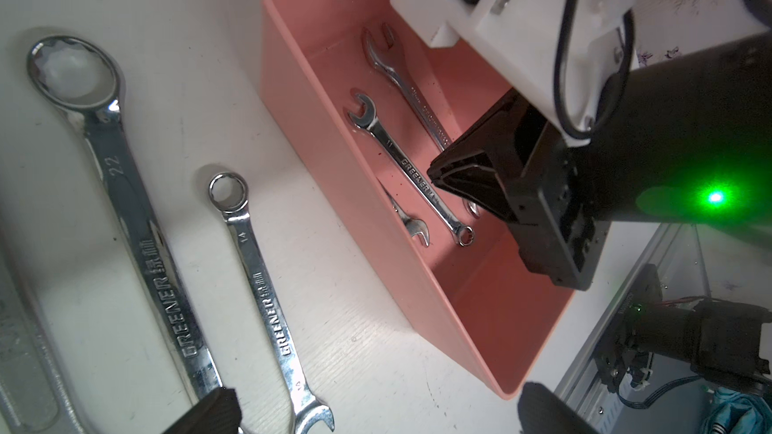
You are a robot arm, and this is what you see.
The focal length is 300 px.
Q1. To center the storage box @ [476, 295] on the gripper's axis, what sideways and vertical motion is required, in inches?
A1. Right: 3.2 inches and down: 2.8 inches.

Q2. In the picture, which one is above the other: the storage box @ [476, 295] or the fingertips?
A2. The storage box @ [476, 295].

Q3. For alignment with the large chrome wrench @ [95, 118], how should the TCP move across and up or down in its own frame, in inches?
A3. Left: 5.4 inches and up: 2.7 inches.

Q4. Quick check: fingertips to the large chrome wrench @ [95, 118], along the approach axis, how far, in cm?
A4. 8.8 centimetres.

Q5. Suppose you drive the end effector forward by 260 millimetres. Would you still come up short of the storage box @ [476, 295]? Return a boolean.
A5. False

